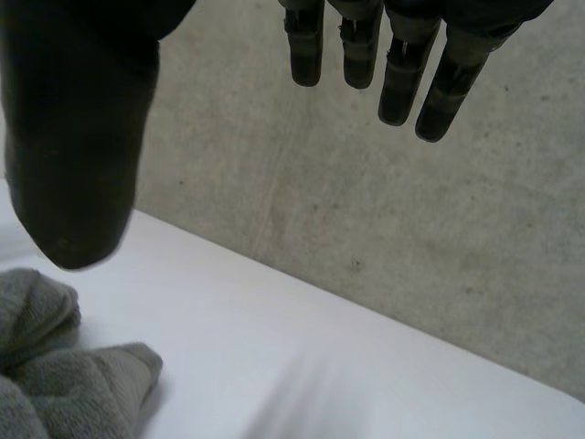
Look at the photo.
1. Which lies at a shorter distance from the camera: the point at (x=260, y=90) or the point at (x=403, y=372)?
The closer one is the point at (x=403, y=372).
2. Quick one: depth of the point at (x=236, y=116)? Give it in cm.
74 centimeters.
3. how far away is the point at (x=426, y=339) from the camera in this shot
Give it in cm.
I'd say 65 centimeters.
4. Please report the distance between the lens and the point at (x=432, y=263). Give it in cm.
65 centimeters, roughly.
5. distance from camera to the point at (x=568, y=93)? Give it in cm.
The depth is 56 centimeters.
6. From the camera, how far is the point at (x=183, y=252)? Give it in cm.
69 centimeters, roughly.
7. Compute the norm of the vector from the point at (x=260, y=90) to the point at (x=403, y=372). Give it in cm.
Best guess: 57 centimeters.
